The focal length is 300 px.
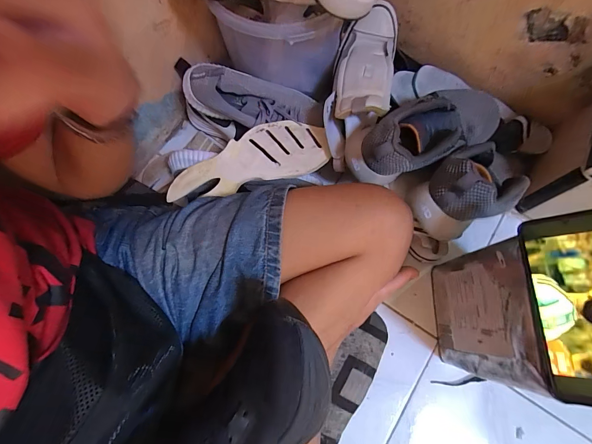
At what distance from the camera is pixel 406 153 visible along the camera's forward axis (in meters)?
0.411

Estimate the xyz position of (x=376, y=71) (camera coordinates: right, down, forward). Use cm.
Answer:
(13.2, -24.8, 49.9)

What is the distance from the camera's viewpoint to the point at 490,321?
15.03 inches

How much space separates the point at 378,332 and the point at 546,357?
0.745 ft

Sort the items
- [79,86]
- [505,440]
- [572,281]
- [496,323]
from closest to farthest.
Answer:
[79,86], [572,281], [496,323], [505,440]

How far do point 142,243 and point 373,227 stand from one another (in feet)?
0.968

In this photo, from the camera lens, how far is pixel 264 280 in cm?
37.5

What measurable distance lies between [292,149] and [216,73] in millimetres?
168

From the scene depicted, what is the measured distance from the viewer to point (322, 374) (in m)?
0.270

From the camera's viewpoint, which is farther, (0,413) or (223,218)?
(223,218)

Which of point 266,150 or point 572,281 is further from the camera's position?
point 266,150

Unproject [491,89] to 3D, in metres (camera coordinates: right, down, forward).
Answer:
(0.398, -0.270, 0.617)

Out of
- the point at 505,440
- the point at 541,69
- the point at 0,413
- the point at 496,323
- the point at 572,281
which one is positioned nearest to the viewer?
the point at 0,413

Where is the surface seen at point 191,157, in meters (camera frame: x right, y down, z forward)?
(-0.179, -0.109, 0.515)

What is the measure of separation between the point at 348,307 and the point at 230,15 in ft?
1.411

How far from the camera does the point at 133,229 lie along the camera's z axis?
415 mm

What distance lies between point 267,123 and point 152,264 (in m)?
0.295

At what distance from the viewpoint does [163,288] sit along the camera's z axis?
380mm

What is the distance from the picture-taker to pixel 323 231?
0.365 metres

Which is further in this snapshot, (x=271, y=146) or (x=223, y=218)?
(x=271, y=146)

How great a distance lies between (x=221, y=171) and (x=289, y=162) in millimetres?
111

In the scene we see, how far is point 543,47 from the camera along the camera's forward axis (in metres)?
0.499

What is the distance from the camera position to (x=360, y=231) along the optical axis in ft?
1.173
